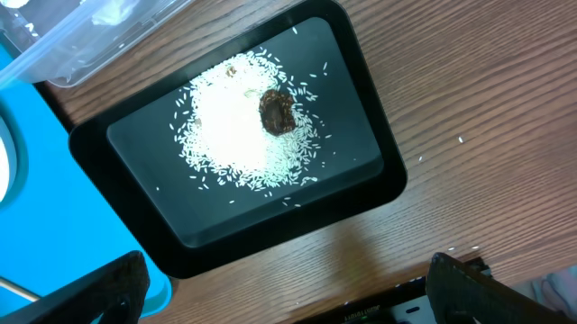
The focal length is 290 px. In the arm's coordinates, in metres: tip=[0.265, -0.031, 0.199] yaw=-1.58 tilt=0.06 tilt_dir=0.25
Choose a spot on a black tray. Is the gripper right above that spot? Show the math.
Black tray: at (196, 232)
Going straight down, the gripper lands at: (290, 121)
Error right in the image ~ -0.108 m
Error up in the image ~ -0.134 m
Image right, in the arm's axes = (cos(yaw), sin(yaw)) = (cos(-1.58), sin(-1.58)) = (-0.009, -1.000)
Image up, in the arm's axes = (-sin(yaw), cos(yaw)) = (1.000, -0.009)
Move = error right * image right + error up * image up = -0.108 * (-0.009, -1.000) + (-0.134) * (1.000, -0.009) = (-0.133, 0.109) m
Target = tip + move = (0.265, -0.031) + (-0.133, 0.109) = (0.132, 0.078) m
Length of the move = sqrt((-0.133)**2 + 0.109**2) = 0.172 m
Lined up (within 0.02 m)? 0.172 >= 0.02, so no
